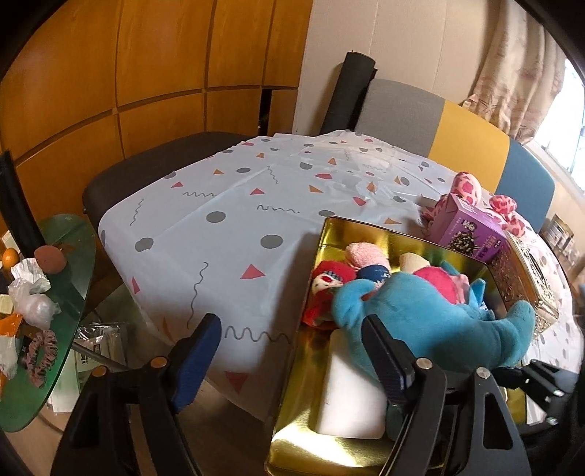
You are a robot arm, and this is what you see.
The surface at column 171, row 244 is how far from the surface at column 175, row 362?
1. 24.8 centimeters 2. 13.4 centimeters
1
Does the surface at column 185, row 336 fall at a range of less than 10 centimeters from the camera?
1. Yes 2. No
2
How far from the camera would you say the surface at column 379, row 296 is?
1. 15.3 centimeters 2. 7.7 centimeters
1
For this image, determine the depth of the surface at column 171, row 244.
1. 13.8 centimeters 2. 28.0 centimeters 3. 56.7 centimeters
2
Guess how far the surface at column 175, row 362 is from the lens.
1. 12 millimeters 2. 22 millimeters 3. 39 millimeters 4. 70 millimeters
4
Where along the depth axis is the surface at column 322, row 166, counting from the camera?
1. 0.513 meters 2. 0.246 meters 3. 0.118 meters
1
